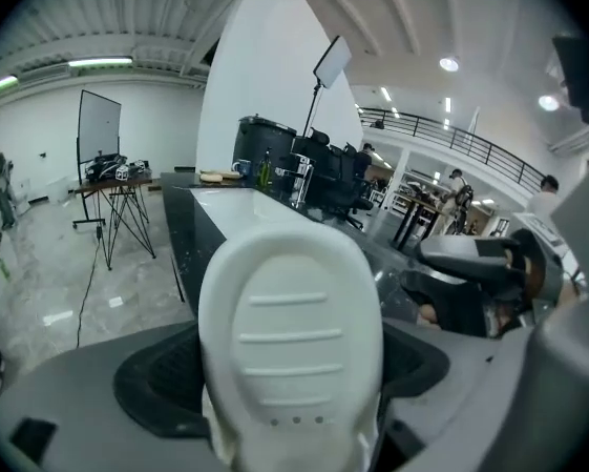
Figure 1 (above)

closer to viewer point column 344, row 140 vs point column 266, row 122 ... point column 266, row 122
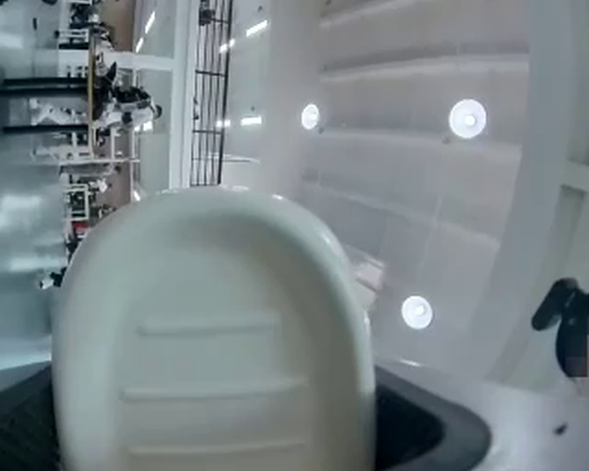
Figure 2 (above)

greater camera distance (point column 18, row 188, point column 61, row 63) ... point column 61, row 63
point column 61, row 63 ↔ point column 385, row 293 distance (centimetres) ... 796
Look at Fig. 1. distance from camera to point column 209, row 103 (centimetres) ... 91
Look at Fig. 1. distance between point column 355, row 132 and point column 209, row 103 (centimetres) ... 382
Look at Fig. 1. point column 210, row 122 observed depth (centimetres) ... 99
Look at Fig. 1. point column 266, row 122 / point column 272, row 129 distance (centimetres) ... 9
